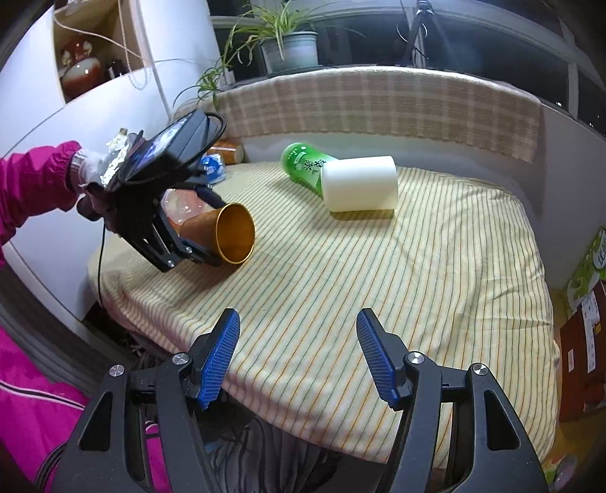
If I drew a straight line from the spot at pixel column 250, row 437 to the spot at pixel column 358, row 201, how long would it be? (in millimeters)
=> Approximately 368 millimeters.
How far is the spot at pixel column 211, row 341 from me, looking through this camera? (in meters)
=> It's roughly 0.088 meters from the lens.
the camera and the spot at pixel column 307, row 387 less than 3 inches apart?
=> no
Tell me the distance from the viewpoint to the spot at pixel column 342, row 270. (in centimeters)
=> Depth: 25.6 centimeters.
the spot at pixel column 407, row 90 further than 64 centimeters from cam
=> no
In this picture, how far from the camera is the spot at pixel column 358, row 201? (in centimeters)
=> Roughly 29.9 centimeters.
